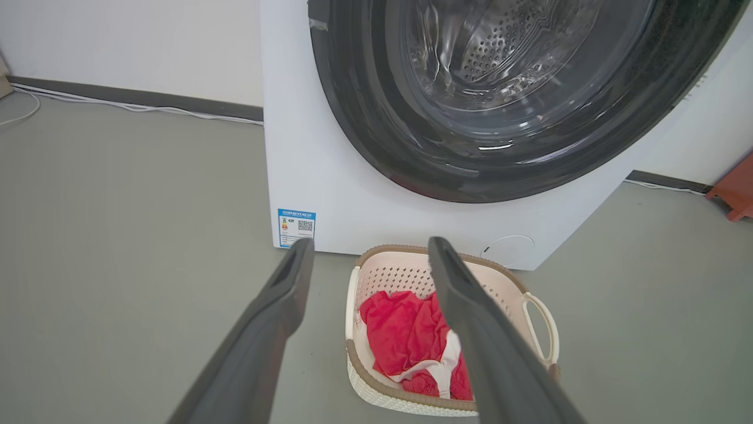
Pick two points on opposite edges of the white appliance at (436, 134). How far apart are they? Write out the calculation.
Actual size ≈ 59.3 cm
Endpoints: (265, 134), (662, 134)
Size in pixels = 662 − 265 = 397 px
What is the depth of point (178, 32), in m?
0.817
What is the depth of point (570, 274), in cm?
69.5
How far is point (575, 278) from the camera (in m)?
0.687
